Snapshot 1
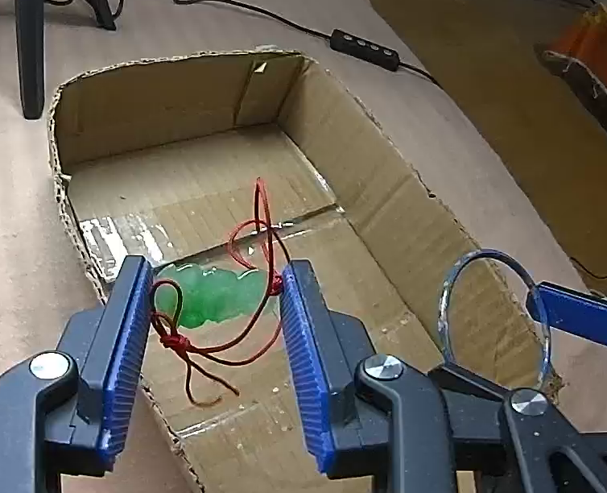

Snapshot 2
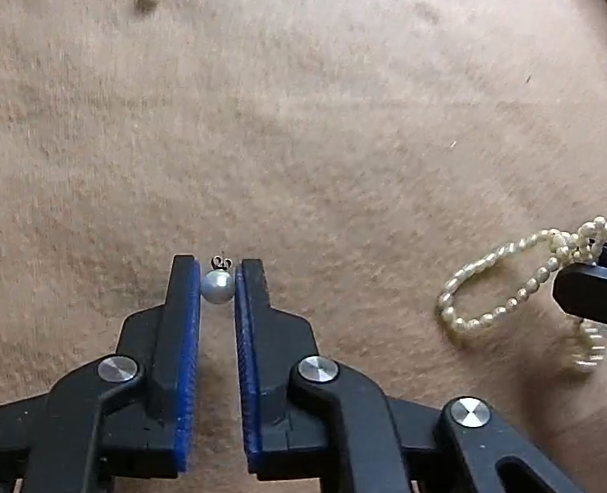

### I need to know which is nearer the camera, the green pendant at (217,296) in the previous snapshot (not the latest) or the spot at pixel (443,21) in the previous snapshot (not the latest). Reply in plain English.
Going with the green pendant at (217,296) in the previous snapshot (not the latest).

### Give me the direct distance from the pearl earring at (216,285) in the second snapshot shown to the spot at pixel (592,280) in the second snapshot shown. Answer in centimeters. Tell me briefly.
11.2 centimeters

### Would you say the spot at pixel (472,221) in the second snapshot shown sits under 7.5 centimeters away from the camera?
no

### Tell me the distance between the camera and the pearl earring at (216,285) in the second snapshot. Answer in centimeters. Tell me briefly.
12.7 centimeters.

